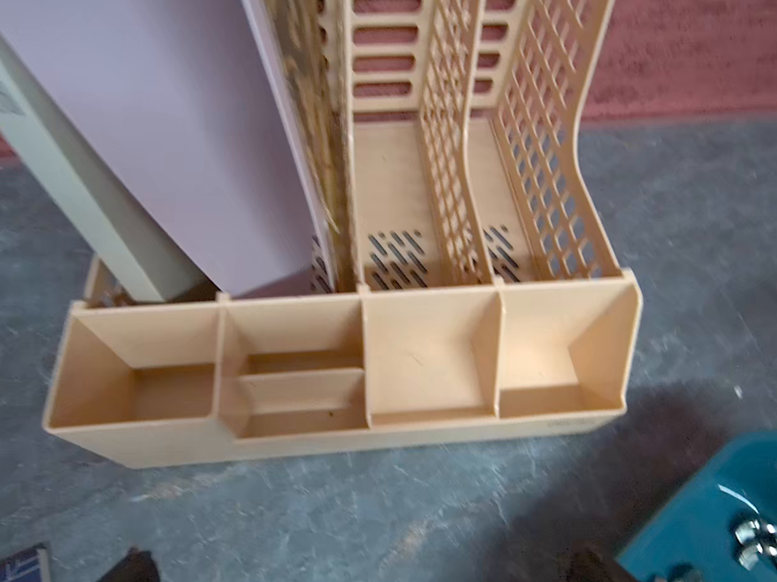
(1) Say whether the beige slotted plastic file organiser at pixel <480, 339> is left of the gripper.
Options: No | Yes
Solution: No
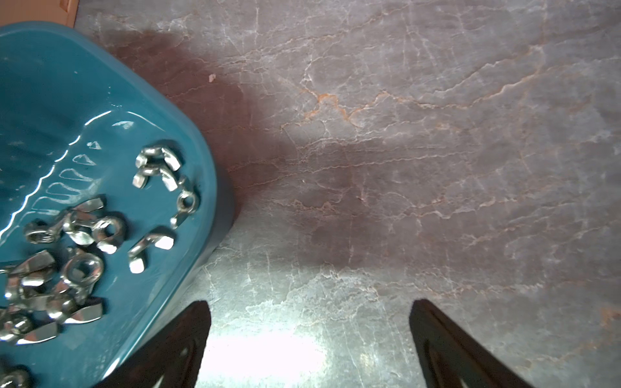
(2) Say whether the shiny wing nut at pixel <108, 243> is left of the gripper.
Options: No | Yes
Solution: Yes
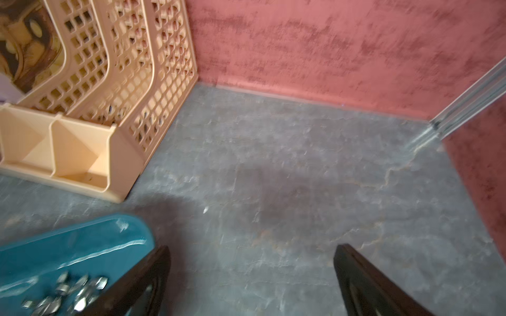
(3) Say whether the beige slotted plastic file organiser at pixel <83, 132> is left of the gripper.
Options: Yes | No
Solution: Yes
